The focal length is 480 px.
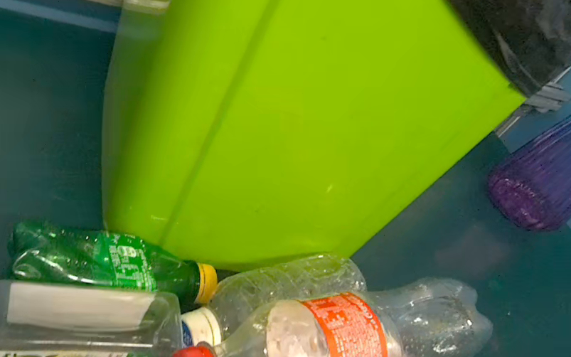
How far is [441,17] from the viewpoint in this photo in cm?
27.0

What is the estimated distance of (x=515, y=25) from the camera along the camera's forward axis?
274 mm

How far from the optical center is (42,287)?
25.6 cm

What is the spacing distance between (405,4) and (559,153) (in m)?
0.517

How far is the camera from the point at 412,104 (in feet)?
1.042

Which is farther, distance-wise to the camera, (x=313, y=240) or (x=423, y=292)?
(x=313, y=240)

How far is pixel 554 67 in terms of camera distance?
31.5cm

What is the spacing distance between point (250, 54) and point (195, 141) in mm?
69

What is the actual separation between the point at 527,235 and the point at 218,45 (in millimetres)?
597

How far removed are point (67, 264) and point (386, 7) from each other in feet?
0.769

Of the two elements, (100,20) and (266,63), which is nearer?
(266,63)

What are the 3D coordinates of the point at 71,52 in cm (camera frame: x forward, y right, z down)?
(48.6, -23.6, -12.9)

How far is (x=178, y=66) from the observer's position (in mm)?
265

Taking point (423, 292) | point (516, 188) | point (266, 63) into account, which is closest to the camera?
point (266, 63)

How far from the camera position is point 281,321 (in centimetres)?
28.7

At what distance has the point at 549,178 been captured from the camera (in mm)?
702

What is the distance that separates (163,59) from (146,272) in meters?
0.139

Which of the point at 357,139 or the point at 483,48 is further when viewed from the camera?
the point at 357,139

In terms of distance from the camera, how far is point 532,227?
2.400 feet

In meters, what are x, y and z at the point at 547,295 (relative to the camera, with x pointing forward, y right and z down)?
(0.655, 0.298, 0.128)

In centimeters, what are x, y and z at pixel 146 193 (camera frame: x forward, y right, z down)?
(33.0, -10.1, 1.1)

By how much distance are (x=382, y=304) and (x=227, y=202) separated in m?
0.121

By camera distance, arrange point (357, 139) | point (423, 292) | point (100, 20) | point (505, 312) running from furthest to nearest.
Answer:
1. point (505, 312)
2. point (100, 20)
3. point (423, 292)
4. point (357, 139)
